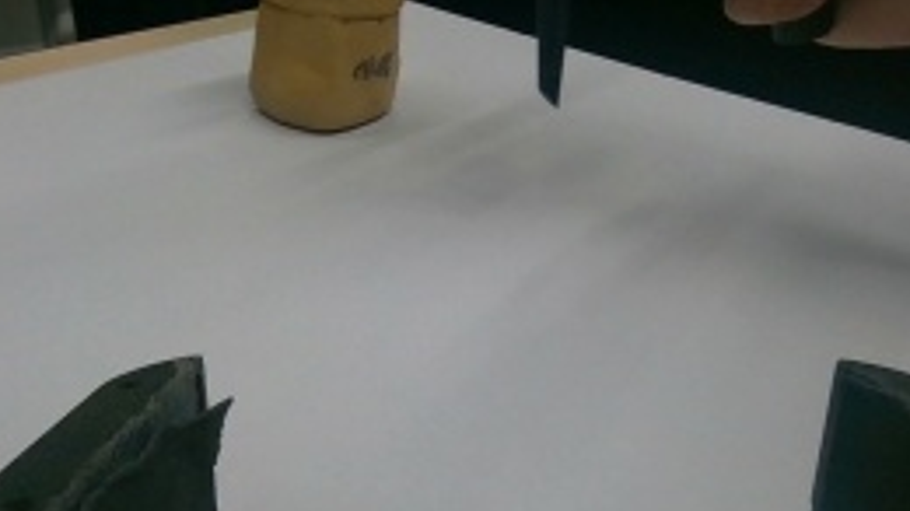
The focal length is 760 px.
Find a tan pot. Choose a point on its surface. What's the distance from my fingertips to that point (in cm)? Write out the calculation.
Where the fingertips would meet: pixel (512, 400), depth ~ 11.4 cm
Tan pot: pixel (327, 61), depth ~ 38.5 cm
Forward = object depth - fingertip depth = 38.5 - 11.4 = 27.1 cm
Right of the fingertips ~ -7.1 cm
Down from the fingertips ~ -15.4 cm
Straight-line distance = sqrt(forward**2 + right**2 + down**2) = sqrt(27.1**2 + (-7.1)**2 + (-15.4)**2) = 32.0 cm
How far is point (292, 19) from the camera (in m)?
0.38
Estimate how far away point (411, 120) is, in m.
0.44
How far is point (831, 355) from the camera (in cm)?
30.2
